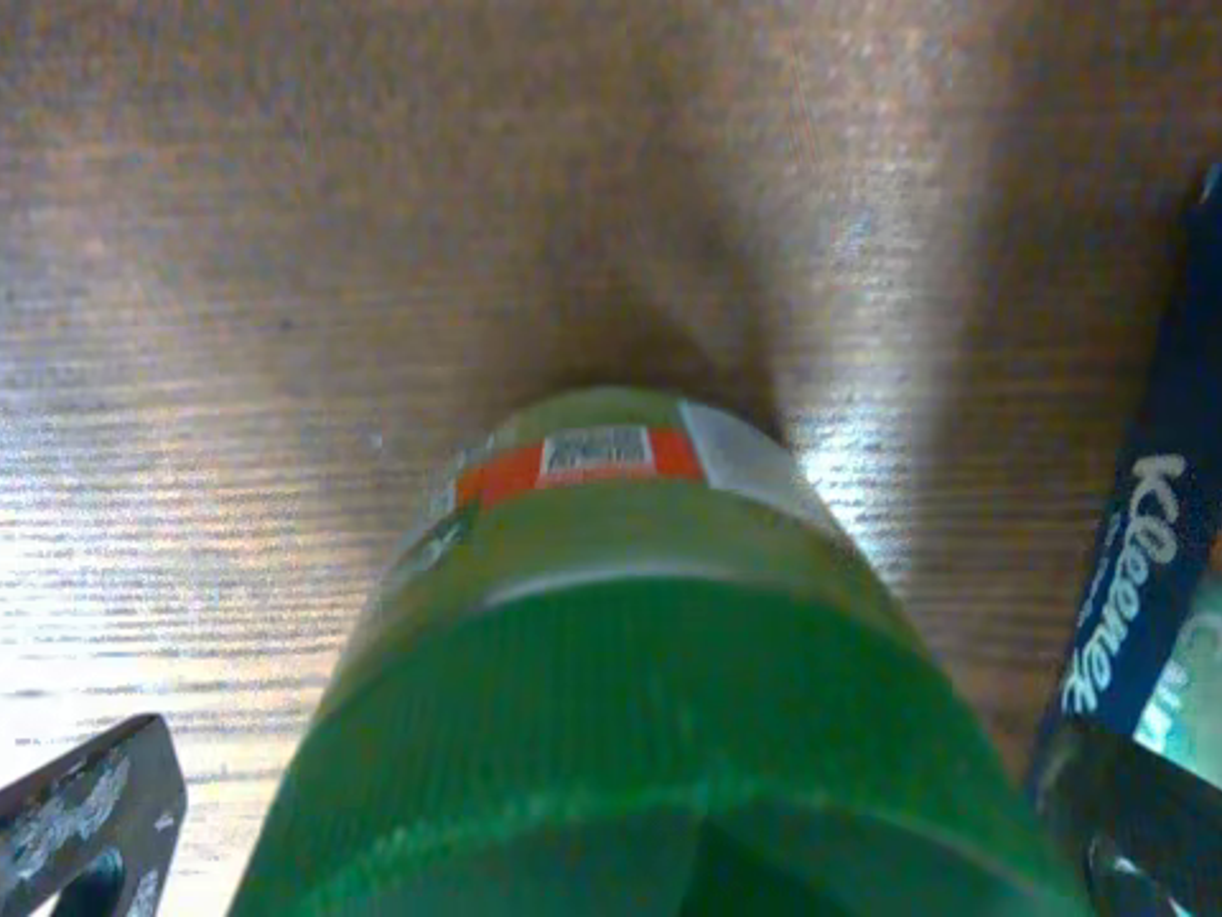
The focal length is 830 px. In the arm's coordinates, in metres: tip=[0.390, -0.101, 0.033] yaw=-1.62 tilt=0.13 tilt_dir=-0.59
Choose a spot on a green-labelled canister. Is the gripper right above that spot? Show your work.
Green-labelled canister: pixel (645, 727)
Where the gripper would land: (602, 594)
Gap right in the picture ≈ -0.001 m
Gap up in the picture ≈ 0.031 m (as if seen from straight overhead; perspective puts the point's pixel below the landing spot)
Picture right, in the arm's axes = (cos(yaw), sin(yaw)) = (cos(-1.62), sin(-1.62)) = (-0.049, -0.999)
Picture up, in the arm's axes = (-sin(yaw), cos(yaw)) = (0.999, -0.049)
Move = gap right × picture right + gap up × picture up = -0.001 × (-0.049, -0.999) + 0.031 × (0.999, -0.049) = (0.031, -0.001) m
Target = tip + move = (0.390, -0.101) + (0.031, -0.001) = (0.421, -0.102) m
Length of the move = √(0.031² + (-0.001)²) = 0.031 m
Lined up (within 0.02 m)? 0.031 ≥ 0.02, so no
